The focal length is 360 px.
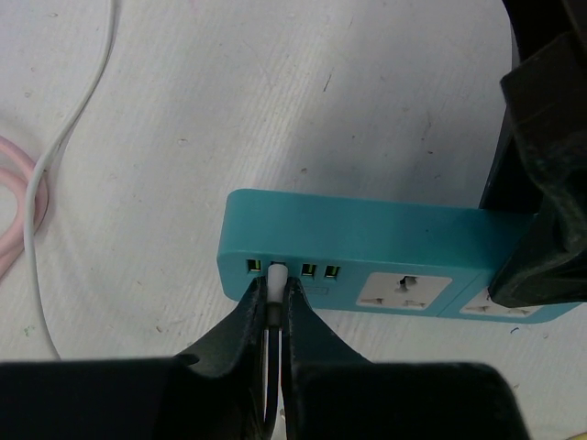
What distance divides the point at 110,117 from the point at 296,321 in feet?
0.511

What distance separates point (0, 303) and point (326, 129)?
19.5 cm

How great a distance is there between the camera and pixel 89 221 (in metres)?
0.187

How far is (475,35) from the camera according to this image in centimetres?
18.8

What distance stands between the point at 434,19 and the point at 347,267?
14.5 cm

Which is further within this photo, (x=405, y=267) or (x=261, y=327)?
(x=405, y=267)

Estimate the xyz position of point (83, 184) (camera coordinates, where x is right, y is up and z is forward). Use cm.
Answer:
(-11.4, 2.0, 18.6)

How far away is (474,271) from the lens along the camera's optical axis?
13.5 centimetres

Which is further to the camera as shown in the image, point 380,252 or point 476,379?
point 380,252

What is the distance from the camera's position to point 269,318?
9.8 centimetres

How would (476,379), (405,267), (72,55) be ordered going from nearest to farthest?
(476,379) < (405,267) < (72,55)

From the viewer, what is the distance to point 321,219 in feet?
0.458

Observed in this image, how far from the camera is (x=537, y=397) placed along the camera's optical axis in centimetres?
19.4

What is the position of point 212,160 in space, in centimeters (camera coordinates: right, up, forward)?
(-4.6, 3.3, 18.7)

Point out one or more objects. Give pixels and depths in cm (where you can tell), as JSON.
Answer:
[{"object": "white cable", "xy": [47, 154]}, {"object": "universal socket", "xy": [404, 291], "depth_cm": 14.9}, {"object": "teal strip", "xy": [367, 234], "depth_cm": 13.8}, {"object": "pink cable", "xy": [41, 200]}, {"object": "plug", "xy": [275, 298], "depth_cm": 12.0}]

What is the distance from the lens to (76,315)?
188mm

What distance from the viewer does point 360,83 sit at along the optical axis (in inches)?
7.38

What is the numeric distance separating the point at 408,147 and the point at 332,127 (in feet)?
0.136
